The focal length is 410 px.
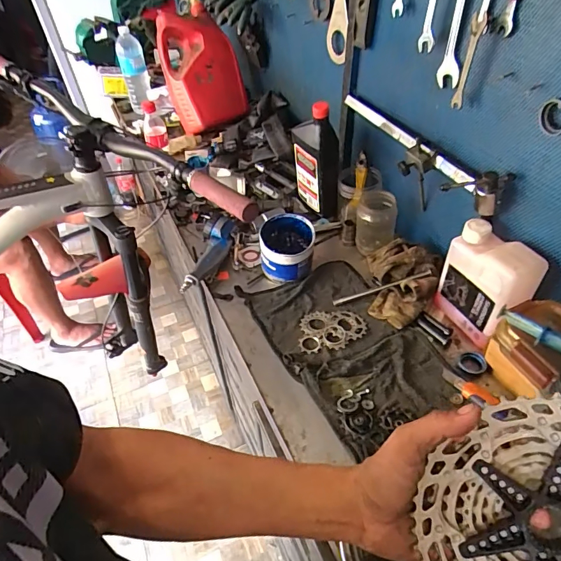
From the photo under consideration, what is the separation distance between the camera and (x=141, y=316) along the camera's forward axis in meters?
0.982

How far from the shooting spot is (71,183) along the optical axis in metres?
0.757

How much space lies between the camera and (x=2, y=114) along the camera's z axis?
1185 mm

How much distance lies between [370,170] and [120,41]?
0.853 meters

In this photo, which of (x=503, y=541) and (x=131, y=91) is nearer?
(x=503, y=541)

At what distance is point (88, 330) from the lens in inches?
66.52

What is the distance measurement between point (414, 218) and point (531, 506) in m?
0.564

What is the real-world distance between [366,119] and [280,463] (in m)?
0.658

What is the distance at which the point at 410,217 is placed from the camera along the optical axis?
31.50 inches

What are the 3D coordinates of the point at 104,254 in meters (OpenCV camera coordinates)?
(-0.428, -0.063, 1.006)

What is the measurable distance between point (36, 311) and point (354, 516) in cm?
159.5

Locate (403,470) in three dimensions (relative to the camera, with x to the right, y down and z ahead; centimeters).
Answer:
(9.3, 14.4, 31.6)

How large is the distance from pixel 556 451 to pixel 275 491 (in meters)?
0.220

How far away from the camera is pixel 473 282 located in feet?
2.011

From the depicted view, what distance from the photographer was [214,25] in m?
1.081

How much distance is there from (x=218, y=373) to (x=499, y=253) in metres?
1.074

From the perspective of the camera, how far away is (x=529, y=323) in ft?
1.679

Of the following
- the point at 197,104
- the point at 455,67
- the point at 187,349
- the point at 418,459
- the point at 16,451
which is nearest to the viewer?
the point at 16,451

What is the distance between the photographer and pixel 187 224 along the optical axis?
930 millimetres

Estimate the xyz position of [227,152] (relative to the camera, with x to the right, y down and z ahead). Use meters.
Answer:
(-0.131, -0.319, 1.036)

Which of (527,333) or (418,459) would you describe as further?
(527,333)

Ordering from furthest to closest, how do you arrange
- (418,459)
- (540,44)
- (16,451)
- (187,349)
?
1. (187,349)
2. (540,44)
3. (418,459)
4. (16,451)
